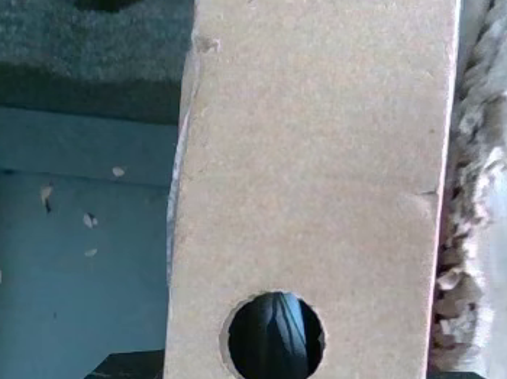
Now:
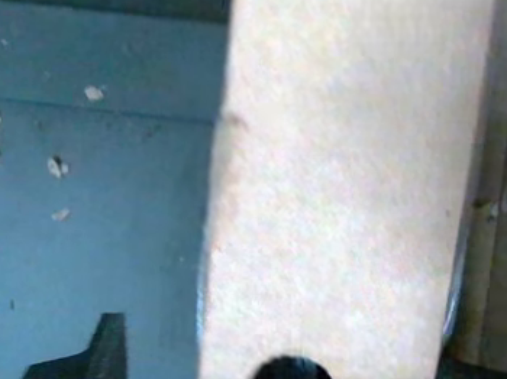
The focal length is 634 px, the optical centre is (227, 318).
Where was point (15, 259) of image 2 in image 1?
[58, 283]
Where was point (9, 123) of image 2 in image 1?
[58, 191]
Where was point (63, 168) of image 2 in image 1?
[94, 221]
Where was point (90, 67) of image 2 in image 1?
[117, 154]
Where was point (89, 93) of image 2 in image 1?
[115, 171]
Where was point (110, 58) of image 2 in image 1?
[129, 150]
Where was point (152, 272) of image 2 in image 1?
[153, 293]
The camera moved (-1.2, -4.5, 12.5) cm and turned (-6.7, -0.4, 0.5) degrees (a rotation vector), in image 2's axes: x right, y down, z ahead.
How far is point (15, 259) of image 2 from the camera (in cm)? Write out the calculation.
Same point in image 1: (58, 283)
Lens distortion: small
With the camera's turn undone = (58, 283) rotated by (6.7, 0.4, -0.5) degrees = (60, 209)
Shift in y = 209 − 259 = -50 px
Pixels from centre = 209 − 318 = -109 px
Depth = (focal length × move down − pixels from centre × move ahead) ÷ shift = (634 × (-4.5) − (-109) × 12.5) ÷ (-50) = (-2853 − (-1362.5)) ÷ (-50) = -1490.5 ÷ (-50) = 29.8 cm
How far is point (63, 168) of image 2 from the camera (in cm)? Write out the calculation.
Same point in image 1: (94, 221)
Lens distortion: small
With the camera's turn undone = (94, 221) rotated by (6.7, 0.4, -0.5) degrees = (94, 145)
Shift in x = 94 − 63 = 31 px
Pixels from centre = 94 − 227 = -133 px
Depth = (focal length × move right − pixels from centre × move ahead) ÷ shift = (634 × (-1.2) − (-133) × 12.5) ÷ 31 = (-760.8 − (-1662.5)) ÷ 31 = 901.7 ÷ 31 = 29.1 cm
